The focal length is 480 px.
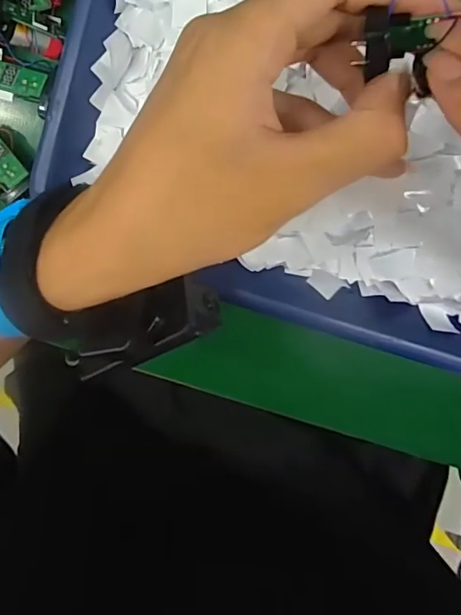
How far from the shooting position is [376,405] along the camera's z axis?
0.341 m

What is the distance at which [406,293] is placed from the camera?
0.283 metres

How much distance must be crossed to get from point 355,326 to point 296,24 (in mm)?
182

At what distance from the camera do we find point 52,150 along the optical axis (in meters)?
0.243

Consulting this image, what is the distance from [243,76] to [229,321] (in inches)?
8.80

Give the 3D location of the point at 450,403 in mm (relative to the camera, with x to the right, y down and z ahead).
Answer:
(130, 48, 339)

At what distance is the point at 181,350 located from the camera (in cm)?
32.8

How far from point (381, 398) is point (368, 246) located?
4.29 inches

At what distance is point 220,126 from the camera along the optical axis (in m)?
0.130

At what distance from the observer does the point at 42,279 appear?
178 mm

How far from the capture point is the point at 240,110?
12.8 cm

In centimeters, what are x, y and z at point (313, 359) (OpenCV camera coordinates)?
(5.0, 2.5, 34.0)

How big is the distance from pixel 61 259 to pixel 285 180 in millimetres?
86

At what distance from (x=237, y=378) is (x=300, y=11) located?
0.247 meters

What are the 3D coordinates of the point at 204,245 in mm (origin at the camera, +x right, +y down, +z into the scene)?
(-9, -22, 155)

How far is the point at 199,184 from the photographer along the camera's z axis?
0.140 m

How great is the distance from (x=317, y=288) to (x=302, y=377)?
0.083 m

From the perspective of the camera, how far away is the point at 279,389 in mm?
339
